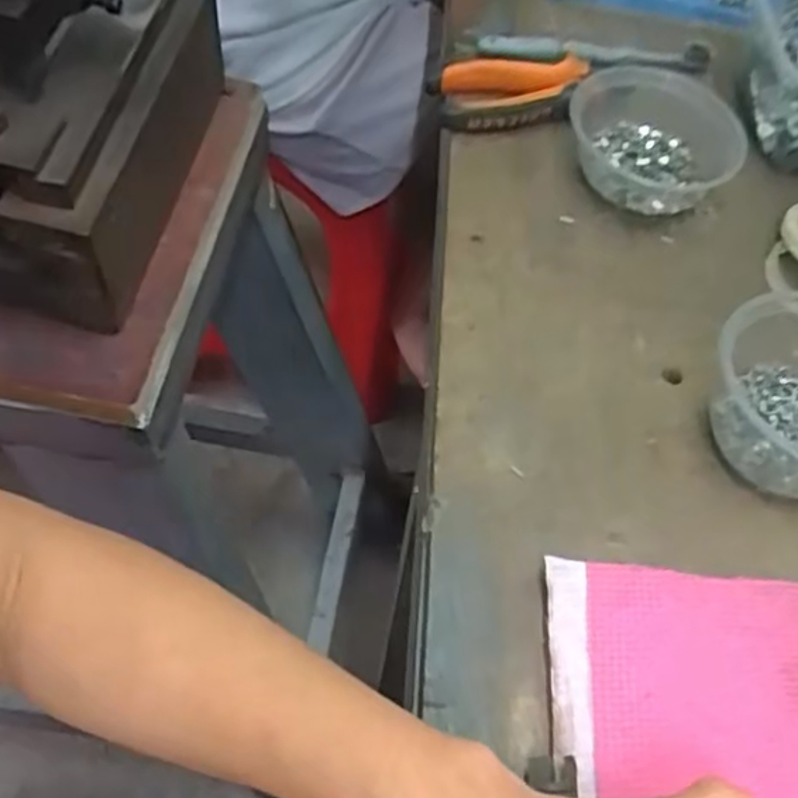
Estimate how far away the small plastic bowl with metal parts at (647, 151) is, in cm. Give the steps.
Edges: (574, 141), (748, 141)
True span ≈ 11.6 cm
Apparent span = 748 - 574 = 174 px
Focal length ≈ 830 px
Depth = focal length · true span / apparent span = 830 · 11.6 / 174 = 55.3 cm
